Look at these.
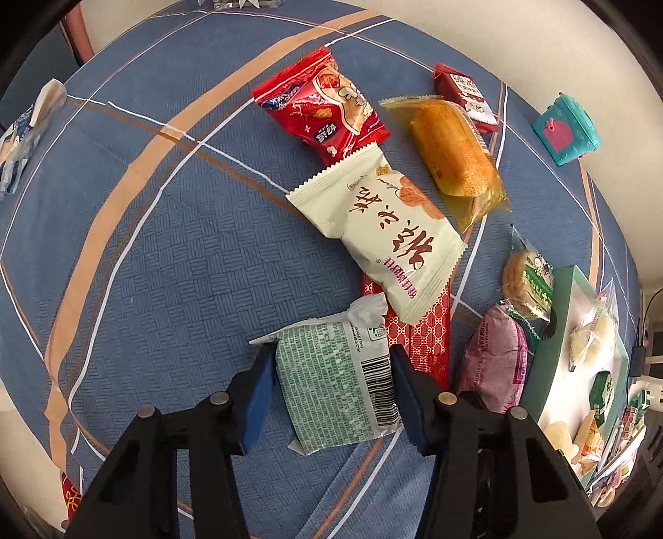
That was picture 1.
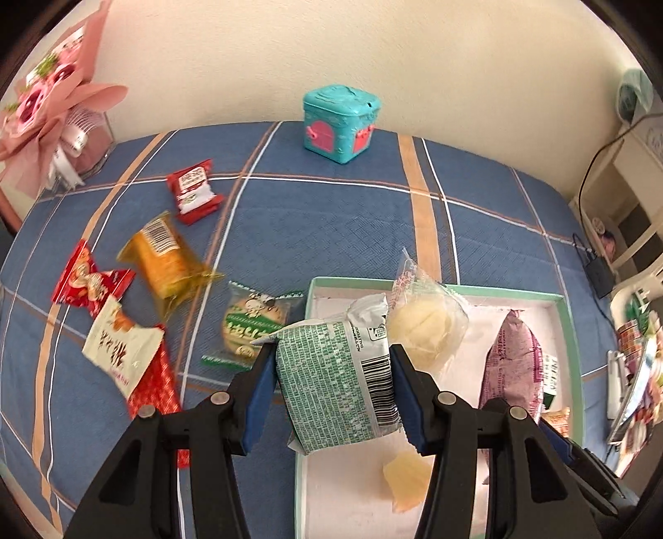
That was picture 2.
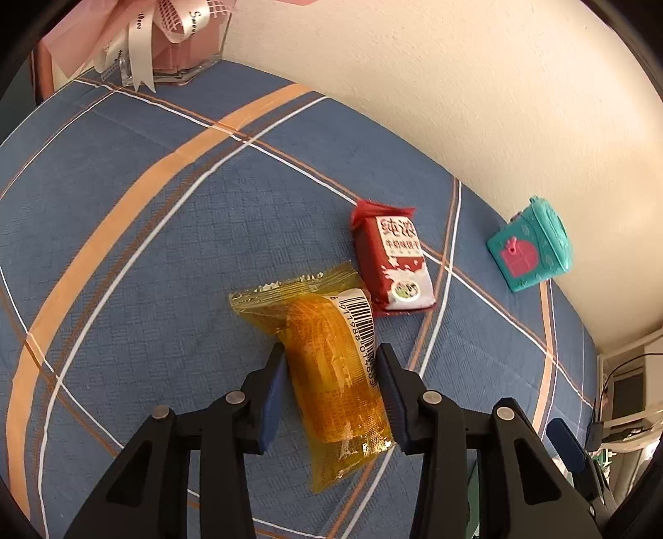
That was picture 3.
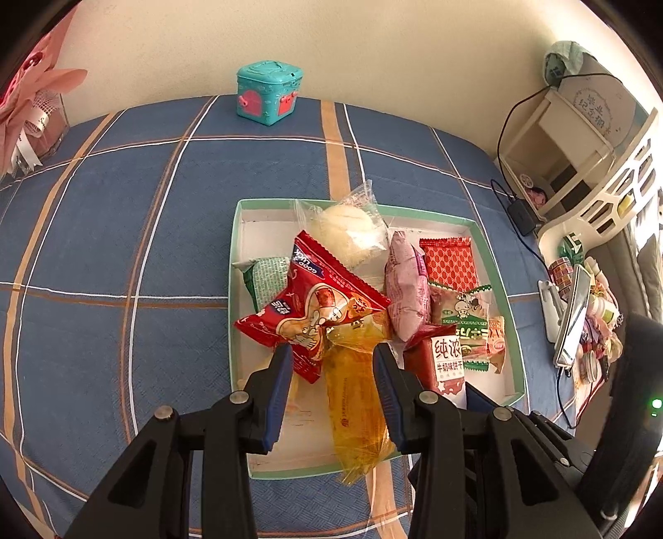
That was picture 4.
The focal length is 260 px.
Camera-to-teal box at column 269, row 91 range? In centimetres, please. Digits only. 26.3
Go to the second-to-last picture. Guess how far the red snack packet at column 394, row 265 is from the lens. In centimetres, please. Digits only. 15.5
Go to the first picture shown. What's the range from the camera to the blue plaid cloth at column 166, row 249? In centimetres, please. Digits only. 12.7
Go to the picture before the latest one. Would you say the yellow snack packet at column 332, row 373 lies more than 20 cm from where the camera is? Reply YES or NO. NO
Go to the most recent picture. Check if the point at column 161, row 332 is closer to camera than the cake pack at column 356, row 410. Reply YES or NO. NO
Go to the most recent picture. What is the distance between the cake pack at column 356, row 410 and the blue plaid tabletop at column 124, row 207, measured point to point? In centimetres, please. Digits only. 31.3
